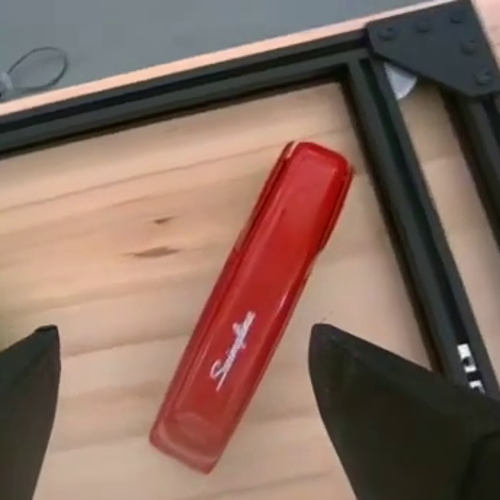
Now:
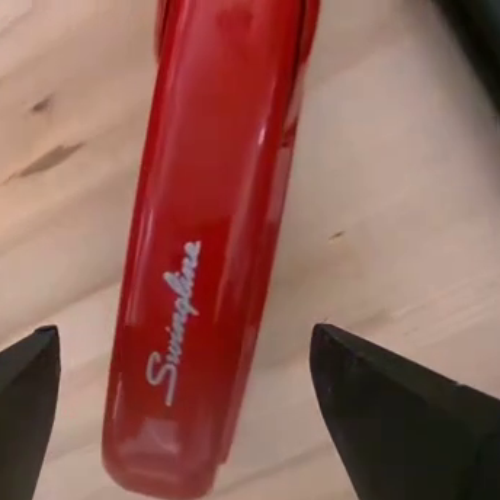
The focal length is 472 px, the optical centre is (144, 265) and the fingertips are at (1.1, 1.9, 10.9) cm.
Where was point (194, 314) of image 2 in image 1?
[243, 348]
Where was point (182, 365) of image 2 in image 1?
[230, 372]
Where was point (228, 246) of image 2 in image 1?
[269, 321]
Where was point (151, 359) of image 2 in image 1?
[215, 364]
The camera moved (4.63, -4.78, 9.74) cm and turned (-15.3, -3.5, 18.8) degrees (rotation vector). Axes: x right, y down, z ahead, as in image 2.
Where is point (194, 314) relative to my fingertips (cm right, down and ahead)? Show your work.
Match in image 1: (243, 348)
Lens distortion: small
Without the rotation = (243, 348) rotated by (15.3, 3.5, -18.8) degrees = (274, 182)
Disparity in y = 182 - 314 = -132 px
Pixels from centre = 182 - 265 = -83 px
Depth = (focal length * move down - pixels from centre * move ahead) / disparity = (472 * (-4.78) - (-83) * 9.74) / (-132) = (-2256.16 - (-808.42)) / (-132) = -1447.74 / (-132) = 11.0 cm
Right of the camera = (x - centre x) * depth / focal length = (194 - 144) * 11.0 / 472 = 1.2 cm
Down from the camera = (y - centre y) * depth / focal length = (314 - 265) * 11.0 / 472 = 1.1 cm
From the fingertips = (right, down, depth) - fingertips = (1.2, 1.1, 11.0) - (1.1, 1.9, 10.9) = (0.1, -0.8, 0.1) cm
Is that point where the fingertips would close? yes
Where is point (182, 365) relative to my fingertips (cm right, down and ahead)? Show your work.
Match in image 1: (230, 372)
Lens distortion: small
Without the rotation = (230, 372) rotated by (15.3, 3.5, -18.8) degrees = (268, 209)
Disparity in y = 209 - 365 = -156 px
Pixels from centre = 209 - 265 = -56 px
Depth = (focal length * move down - pixels from centre * move ahead) / disparity = (472 * (-4.78) - (-56) * 9.74) / (-156) = (-2256.16 - (-545.44)) / (-156) = -1710.72 / (-156) = 11.0 cm
Right of the camera = (x - centre x) * depth / focal length = (182 - 144) * 11.0 / 472 = 0.9 cm
Down from the camera = (y - centre y) * depth / focal length = (365 - 265) * 11.0 / 472 = 2.3 cm
From the fingertips = (right, down, depth) - fingertips = (0.9, 2.3, 11.0) - (1.1, 1.9, 10.9) = (-0.2, 0.4, 0.1) cm
Is that point where the fingertips would close? yes
